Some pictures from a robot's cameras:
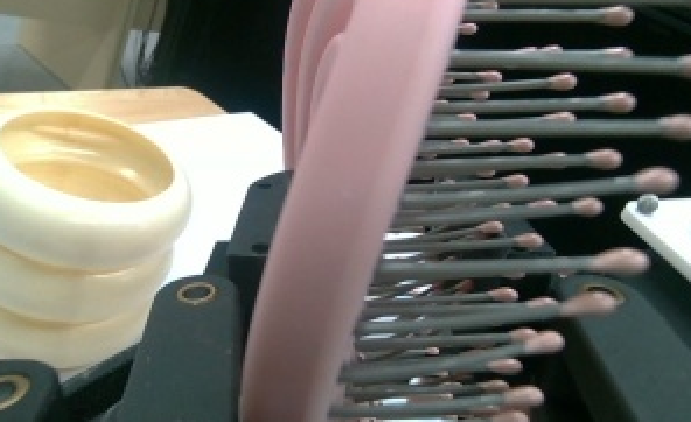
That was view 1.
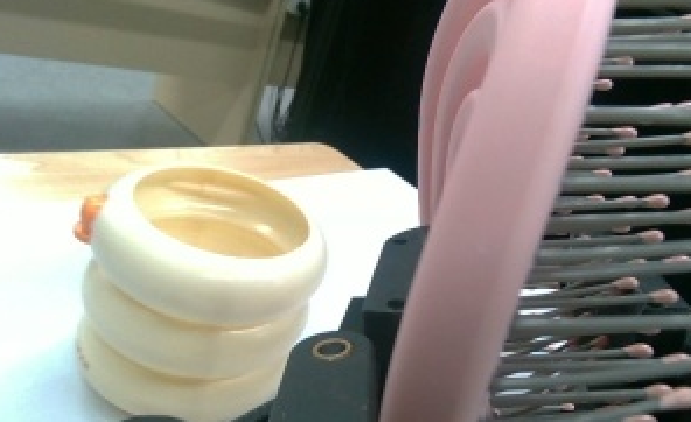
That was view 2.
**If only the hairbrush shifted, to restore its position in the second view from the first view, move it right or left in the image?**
right

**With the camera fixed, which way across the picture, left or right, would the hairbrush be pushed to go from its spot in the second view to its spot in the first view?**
left

